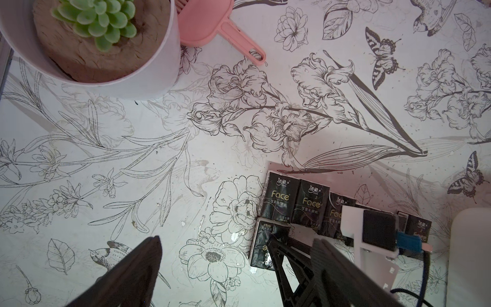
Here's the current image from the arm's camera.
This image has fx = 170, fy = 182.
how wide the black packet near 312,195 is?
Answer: About 4.6 cm.
